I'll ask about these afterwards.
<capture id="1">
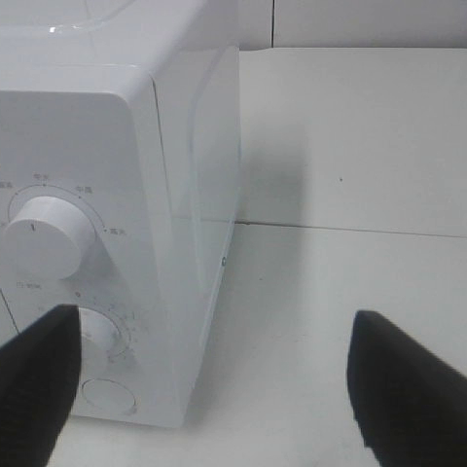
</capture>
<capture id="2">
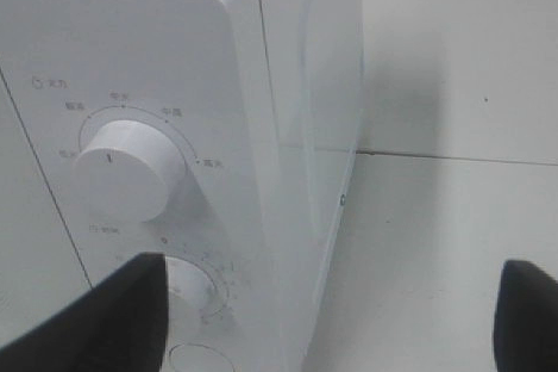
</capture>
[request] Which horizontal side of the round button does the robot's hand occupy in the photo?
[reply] right
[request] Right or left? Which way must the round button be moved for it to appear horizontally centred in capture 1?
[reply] right
